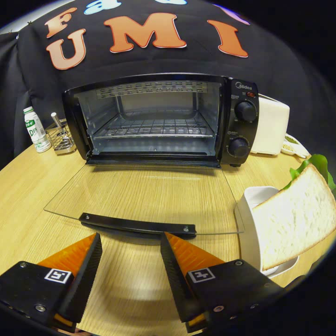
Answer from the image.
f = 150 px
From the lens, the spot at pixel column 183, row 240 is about 12.7 centimeters away.
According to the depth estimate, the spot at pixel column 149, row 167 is 29.7 centimeters from the camera.
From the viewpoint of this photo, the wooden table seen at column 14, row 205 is 19.6 centimeters away.
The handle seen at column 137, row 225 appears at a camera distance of 16.3 centimeters.
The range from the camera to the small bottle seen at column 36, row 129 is 32.2 centimeters.
